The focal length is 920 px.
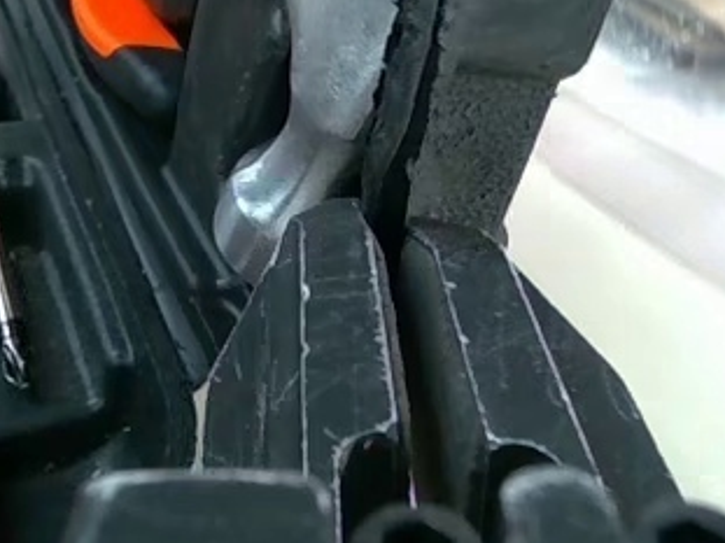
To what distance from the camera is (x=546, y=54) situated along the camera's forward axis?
7.8cm

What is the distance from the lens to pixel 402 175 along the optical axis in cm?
8.5

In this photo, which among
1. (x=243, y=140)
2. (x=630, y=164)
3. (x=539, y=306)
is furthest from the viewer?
(x=630, y=164)

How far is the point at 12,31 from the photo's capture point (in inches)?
6.52

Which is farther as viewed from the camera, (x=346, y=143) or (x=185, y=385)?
(x=185, y=385)

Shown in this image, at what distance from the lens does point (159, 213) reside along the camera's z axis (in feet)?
0.420

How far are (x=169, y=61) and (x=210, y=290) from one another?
0.037m

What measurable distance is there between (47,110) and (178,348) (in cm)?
5.4

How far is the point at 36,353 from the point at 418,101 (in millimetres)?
71

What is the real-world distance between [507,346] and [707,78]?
30.9 centimetres

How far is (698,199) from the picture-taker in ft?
1.000

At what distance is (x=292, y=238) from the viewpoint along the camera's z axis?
0.081 m

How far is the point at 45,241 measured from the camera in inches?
5.26

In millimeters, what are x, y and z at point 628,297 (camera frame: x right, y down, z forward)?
(72, 7, 255)

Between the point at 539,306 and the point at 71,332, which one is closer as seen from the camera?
the point at 539,306

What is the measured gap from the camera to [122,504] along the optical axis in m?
0.041

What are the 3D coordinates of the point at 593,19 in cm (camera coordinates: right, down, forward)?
(1.9, -2.1, 7.6)

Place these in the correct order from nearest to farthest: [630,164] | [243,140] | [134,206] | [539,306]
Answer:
[539,306]
[243,140]
[134,206]
[630,164]

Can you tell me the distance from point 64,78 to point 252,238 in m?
0.067

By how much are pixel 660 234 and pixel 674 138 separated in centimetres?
6.2

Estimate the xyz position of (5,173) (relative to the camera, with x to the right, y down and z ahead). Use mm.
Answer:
(-56, -15, 142)

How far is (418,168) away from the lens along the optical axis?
0.084 m
